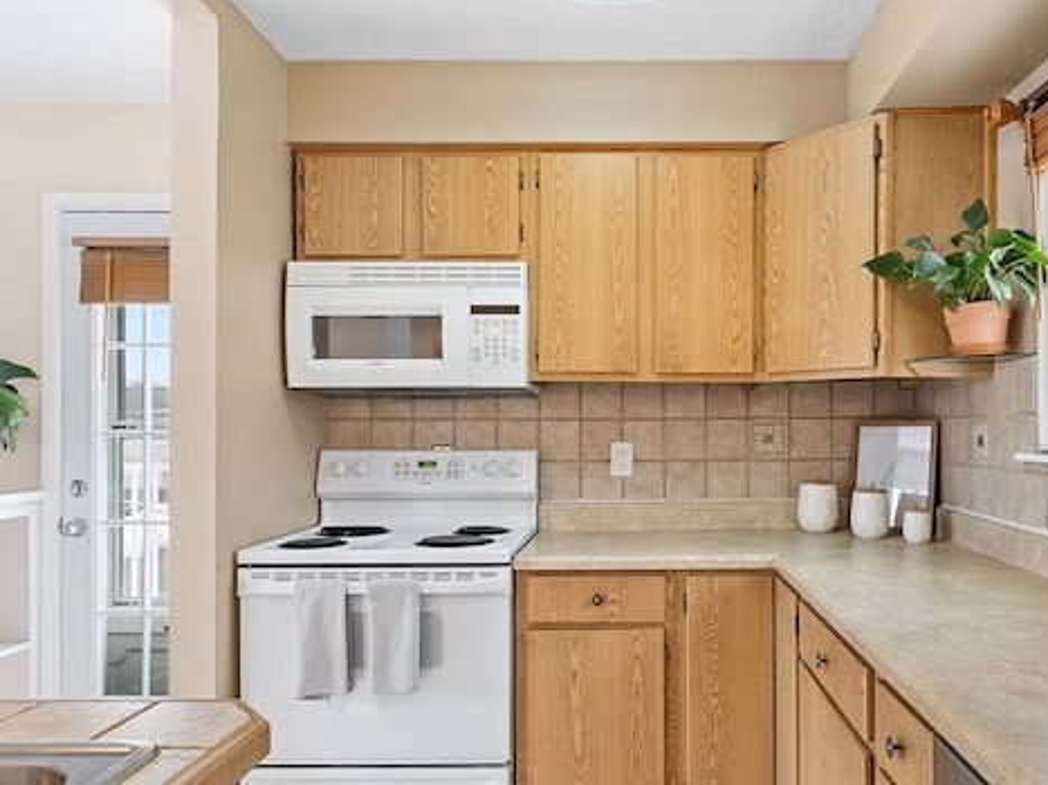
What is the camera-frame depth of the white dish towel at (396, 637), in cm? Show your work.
Edges: (392, 579), (395, 694)
True span parallel to the image plane ≈ 32.0 cm
Span in the image = √((395 - 392)² + (694 - 579)²) = 115 px
Focal length ≈ 830 px
Depth = focal length × true span / span in the image = 830 × 32.0 / 115 = 231.0 cm
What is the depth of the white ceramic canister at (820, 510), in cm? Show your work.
Edges: (817, 481), (817, 533)
True span parallel to the image plane ≈ 17.9 cm
Span in the image = 533 - 481 = 52 px
Depth = focal length × true span / span in the image = 830 × 17.9 / 52 = 285.7 cm
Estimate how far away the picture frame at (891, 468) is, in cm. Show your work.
Edges: (897, 419), (897, 528)
True span parallel to the image plane ≈ 37.1 cm
Span in the image = 528 - 419 = 109 px
Depth = focal length × true span / span in the image = 830 × 37.1 / 109 = 282.5 cm
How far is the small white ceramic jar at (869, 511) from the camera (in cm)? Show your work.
Edges: (870, 489), (870, 539)
True span parallel to the image plane ≈ 16.6 cm
Span in the image = 539 - 489 = 50 px
Depth = focal length × true span / span in the image = 830 × 16.6 / 50 = 275.6 cm
